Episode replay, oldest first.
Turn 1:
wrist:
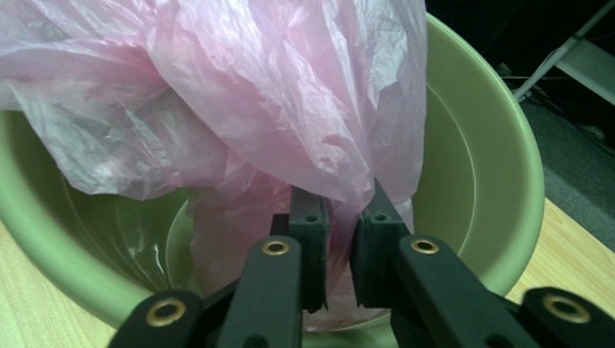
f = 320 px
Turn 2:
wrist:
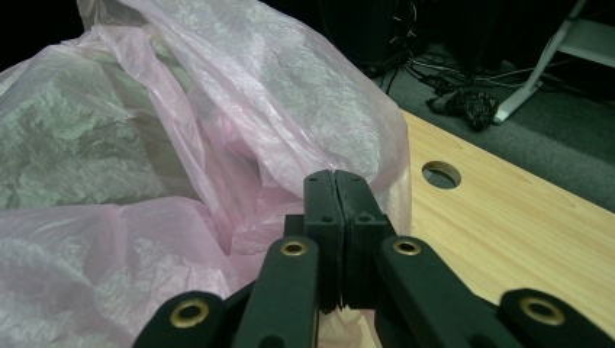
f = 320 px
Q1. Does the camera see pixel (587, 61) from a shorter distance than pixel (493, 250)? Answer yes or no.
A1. No.

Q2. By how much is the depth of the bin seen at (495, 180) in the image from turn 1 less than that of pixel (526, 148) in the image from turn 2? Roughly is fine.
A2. 122 centimeters.

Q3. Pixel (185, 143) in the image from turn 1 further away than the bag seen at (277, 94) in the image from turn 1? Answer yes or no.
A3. Yes.

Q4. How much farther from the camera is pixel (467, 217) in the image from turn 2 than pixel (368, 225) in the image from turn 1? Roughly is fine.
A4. 28 centimeters.

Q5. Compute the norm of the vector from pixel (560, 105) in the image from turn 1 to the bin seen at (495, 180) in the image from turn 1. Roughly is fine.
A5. Roughly 204 centimeters.

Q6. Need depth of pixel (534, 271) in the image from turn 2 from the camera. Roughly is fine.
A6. Roughly 32 centimeters.

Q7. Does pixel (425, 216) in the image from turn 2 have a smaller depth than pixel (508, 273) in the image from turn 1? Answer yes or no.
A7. No.

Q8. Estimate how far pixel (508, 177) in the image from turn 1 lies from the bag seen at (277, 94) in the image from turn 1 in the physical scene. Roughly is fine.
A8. Roughly 12 centimeters.

